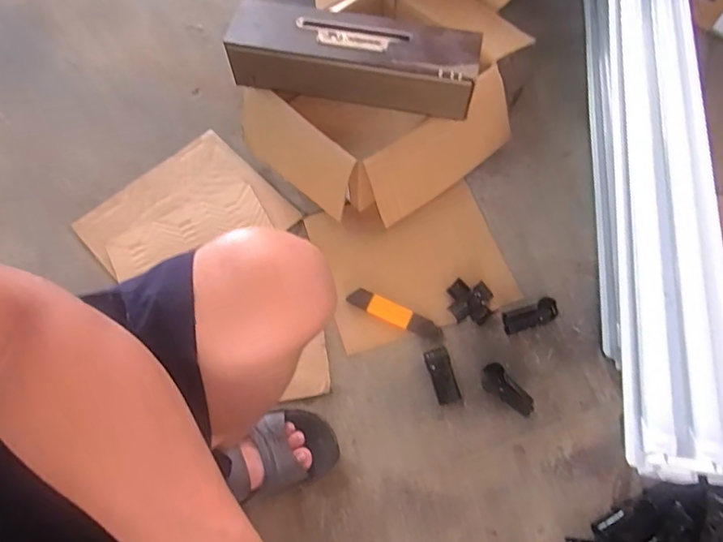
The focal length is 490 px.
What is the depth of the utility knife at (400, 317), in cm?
74.6
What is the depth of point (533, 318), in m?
0.737
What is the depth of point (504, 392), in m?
0.696
